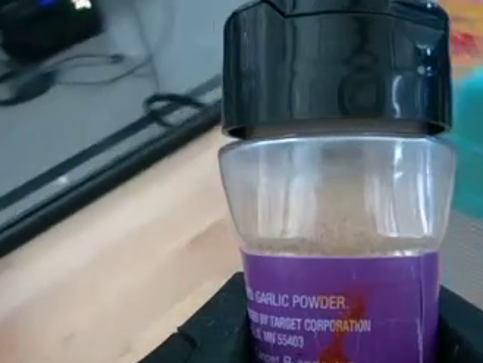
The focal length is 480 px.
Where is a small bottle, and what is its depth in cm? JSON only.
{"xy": [338, 163], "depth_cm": 7.2}
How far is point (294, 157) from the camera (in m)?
0.073
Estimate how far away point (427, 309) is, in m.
0.077
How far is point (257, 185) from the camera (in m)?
0.077
